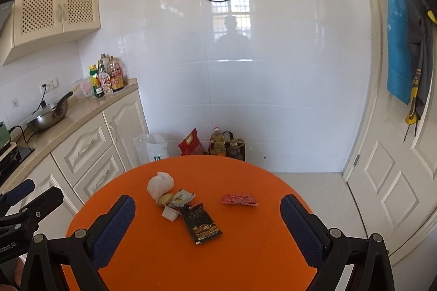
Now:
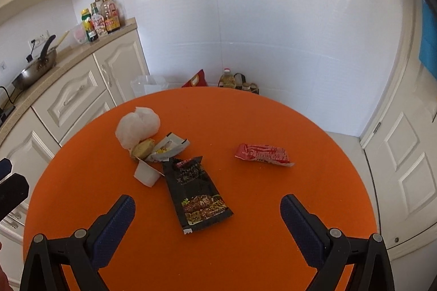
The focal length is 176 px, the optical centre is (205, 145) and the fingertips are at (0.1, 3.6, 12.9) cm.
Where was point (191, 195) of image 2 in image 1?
[198, 224]
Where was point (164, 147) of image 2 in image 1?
[179, 198]
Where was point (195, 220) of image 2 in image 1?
[202, 237]
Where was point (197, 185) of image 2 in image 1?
[201, 219]
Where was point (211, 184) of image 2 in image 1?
[209, 218]
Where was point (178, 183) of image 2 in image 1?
[190, 218]
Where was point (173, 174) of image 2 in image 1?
[186, 213]
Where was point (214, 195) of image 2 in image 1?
[211, 223]
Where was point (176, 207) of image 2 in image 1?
[190, 231]
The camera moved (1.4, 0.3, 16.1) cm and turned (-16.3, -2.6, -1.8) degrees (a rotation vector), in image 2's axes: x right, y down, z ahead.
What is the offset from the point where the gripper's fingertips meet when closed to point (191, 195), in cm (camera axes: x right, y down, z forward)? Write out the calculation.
Match in image 1: (198, 224)
Lens distortion: too large to triangulate
Depth by eye ~ 18.9 cm
Right of the camera ~ -1.6 cm
Down from the camera ~ 5.5 cm
Offset = (right, down, depth) - fingertips = (-1.6, 5.5, 18.9) - (0.1, 3.6, 12.9) = (-1.7, 1.9, 6.0) cm
Between the fingers? no
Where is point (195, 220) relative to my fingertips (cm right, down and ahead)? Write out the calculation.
Match in image 1: (202, 237)
Lens distortion: too large to triangulate
Depth by eye ~ 17.1 cm
Right of the camera ~ -1.1 cm
Down from the camera ~ 7.7 cm
Offset = (right, down, depth) - fingertips = (-1.1, 7.7, 17.1) - (0.1, 3.6, 12.9) = (-1.2, 4.1, 4.2) cm
Between the fingers? no
